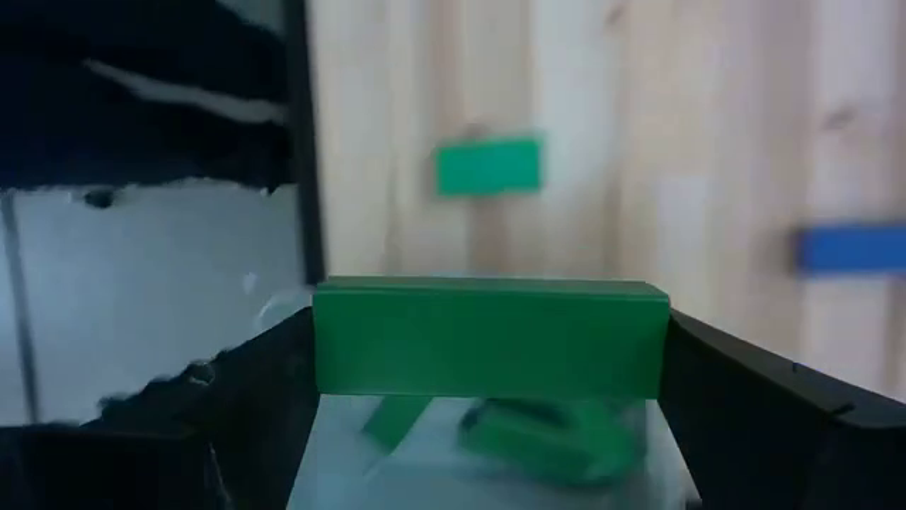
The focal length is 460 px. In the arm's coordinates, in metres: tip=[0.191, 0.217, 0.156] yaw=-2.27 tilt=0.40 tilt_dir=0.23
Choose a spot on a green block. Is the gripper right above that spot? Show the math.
Green block: at (490, 336)
Spot straight below the gripper: (494, 330)
Gap right in the image: about 0.003 m
Gap up in the image: about 0.004 m
Image right, in the arm's axes = (cos(yaw), sin(yaw)) = (cos(-2.27), sin(-2.27)) = (-0.644, -0.765)
Image up, in the arm's axes = (-sin(yaw), cos(yaw)) = (0.765, -0.644)
Move = gap right * image right + gap up * image up = 0.003 * (-0.644, -0.765) + 0.004 * (0.765, -0.644) = (0.001, -0.005) m
Target = tip + move = (0.191, 0.217) + (0.001, -0.005) = (0.192, 0.212) m
Length of the move = sqrt(0.001^2 + (-0.005)^2) = 0.005 m
Lined up (within 0.02 m)? 0.005 < 0.02, so yes
